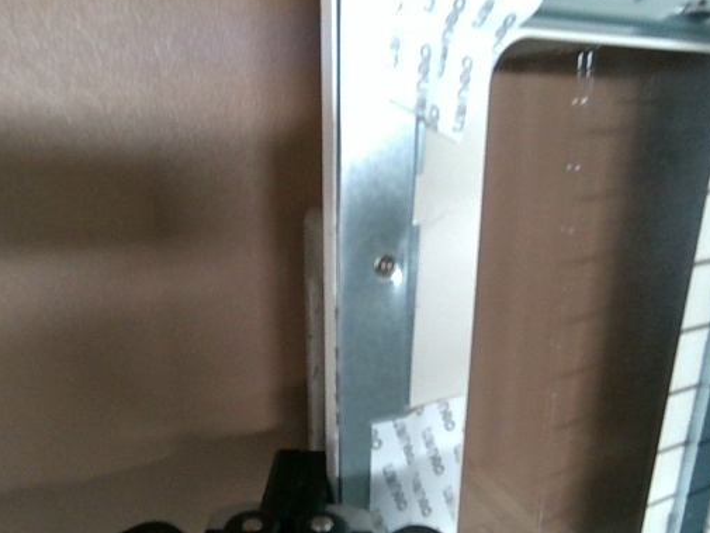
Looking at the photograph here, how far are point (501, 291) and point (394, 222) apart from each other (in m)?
0.09

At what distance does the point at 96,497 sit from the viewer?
0.15m

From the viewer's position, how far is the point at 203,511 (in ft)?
0.54

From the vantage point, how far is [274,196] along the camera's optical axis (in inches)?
6.00

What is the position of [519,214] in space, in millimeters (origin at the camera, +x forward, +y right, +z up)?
(193, 58, 18)

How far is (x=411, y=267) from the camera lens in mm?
125

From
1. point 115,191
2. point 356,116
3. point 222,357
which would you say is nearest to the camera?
point 356,116

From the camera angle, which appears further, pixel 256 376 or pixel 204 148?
pixel 256 376

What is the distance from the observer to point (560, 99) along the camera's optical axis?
190 mm

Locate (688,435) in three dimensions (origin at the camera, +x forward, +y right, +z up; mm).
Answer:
(200, 124, -63)

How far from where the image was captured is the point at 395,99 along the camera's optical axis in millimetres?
115

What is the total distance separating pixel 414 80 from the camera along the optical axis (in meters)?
0.12

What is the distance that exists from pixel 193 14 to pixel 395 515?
0.14 m

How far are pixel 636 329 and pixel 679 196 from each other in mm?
64

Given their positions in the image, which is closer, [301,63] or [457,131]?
[457,131]

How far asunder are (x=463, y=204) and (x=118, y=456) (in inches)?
4.56

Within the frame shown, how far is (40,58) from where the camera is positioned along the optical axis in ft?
0.40
